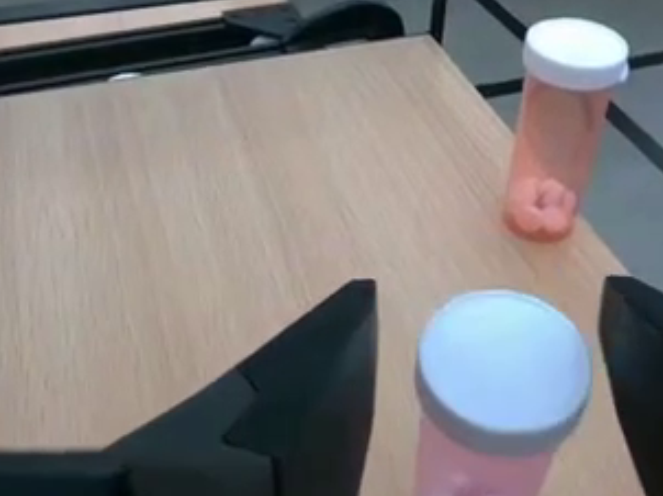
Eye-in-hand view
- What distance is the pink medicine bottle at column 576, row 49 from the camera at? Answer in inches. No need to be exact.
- 7 inches
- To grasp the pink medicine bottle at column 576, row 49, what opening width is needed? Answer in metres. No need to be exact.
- 0.02 metres
